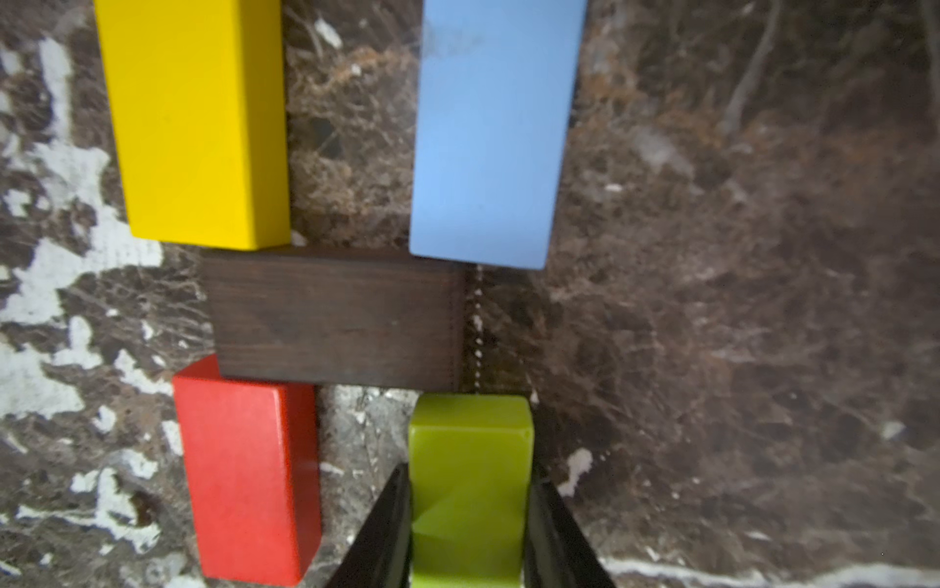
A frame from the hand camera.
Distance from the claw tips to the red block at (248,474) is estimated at 5.9 cm.
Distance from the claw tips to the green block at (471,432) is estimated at 2.8 cm.
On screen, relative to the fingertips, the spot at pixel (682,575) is lower.
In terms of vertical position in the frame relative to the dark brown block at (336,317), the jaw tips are further down.
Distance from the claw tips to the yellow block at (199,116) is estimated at 10.5 cm.
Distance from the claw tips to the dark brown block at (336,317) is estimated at 5.9 cm.
